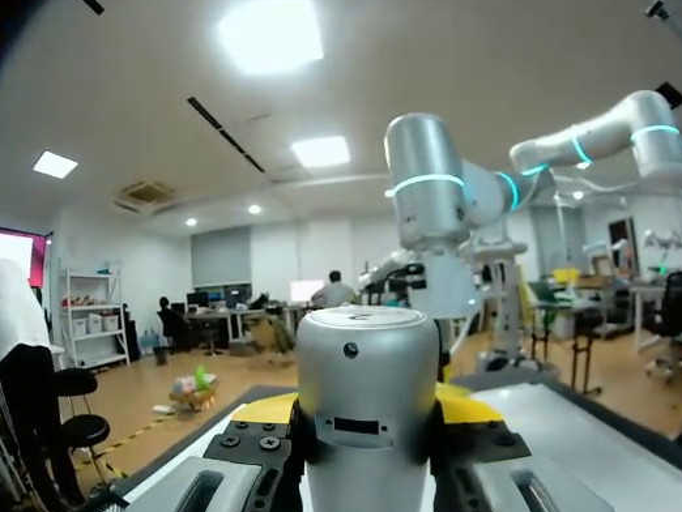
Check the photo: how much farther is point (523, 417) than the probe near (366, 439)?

0.23 m

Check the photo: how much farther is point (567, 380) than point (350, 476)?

1.56 m

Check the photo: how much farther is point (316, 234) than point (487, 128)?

2.48 m

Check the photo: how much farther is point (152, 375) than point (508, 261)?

1.03 m

